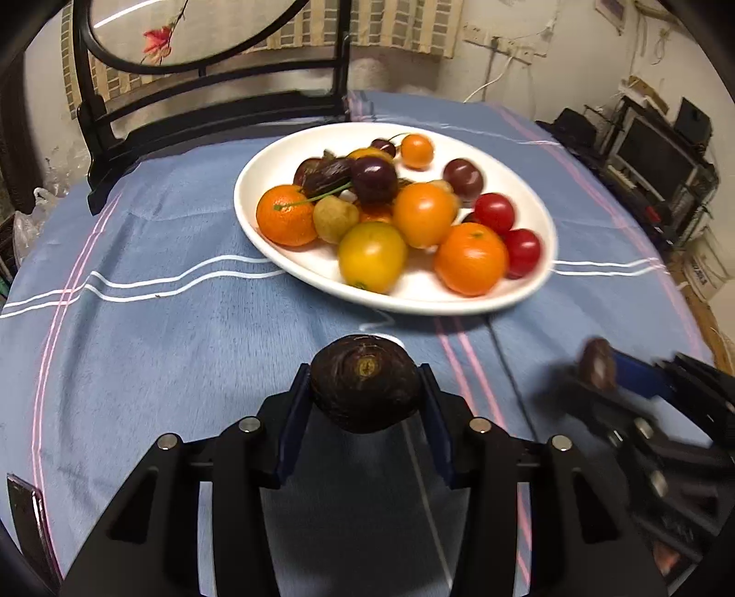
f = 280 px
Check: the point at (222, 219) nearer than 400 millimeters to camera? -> Yes
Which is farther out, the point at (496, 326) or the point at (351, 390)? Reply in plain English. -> In this photo, of the point at (496, 326) and the point at (351, 390), the more distant one is the point at (496, 326).
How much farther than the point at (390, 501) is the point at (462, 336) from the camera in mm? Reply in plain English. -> Measured from the camera, the point at (462, 336) sits behind the point at (390, 501) by 55 millimeters.
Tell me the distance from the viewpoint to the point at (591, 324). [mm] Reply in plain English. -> The point at (591, 324) is at a depth of 175 millimeters.
